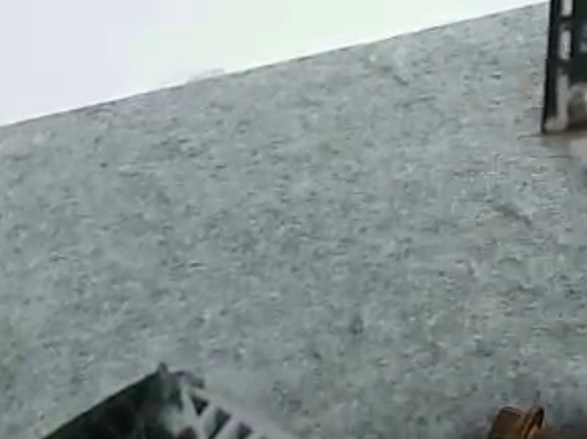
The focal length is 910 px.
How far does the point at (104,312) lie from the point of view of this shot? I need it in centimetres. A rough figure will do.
Roughly 32 cm.
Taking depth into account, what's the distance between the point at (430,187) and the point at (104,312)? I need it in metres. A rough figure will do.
approx 0.13 m
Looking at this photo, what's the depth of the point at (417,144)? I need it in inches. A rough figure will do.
Approximately 15 in.
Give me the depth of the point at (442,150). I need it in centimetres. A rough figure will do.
Depth: 37 cm.
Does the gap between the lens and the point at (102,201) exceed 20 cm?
Yes.
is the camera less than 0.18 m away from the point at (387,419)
No.
